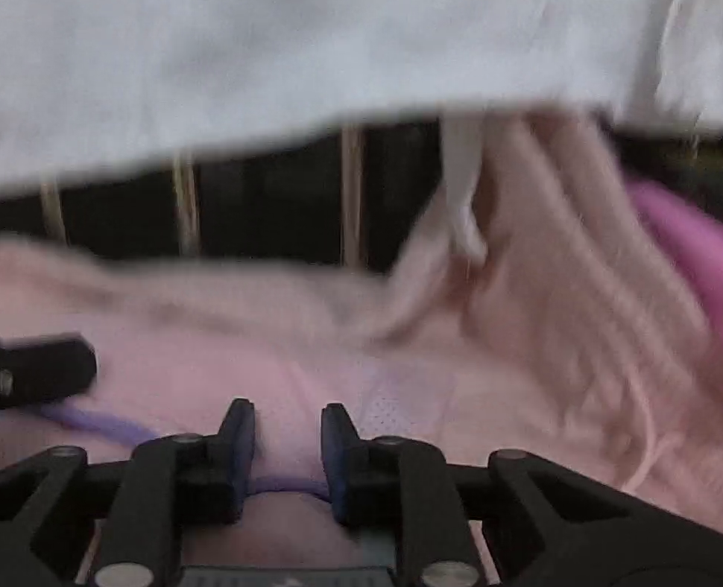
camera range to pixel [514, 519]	78 millimeters.
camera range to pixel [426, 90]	248 millimeters.
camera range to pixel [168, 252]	437 millimeters.
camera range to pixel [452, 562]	62 millimeters.
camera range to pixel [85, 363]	156 millimeters.
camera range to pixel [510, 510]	80 millimeters.
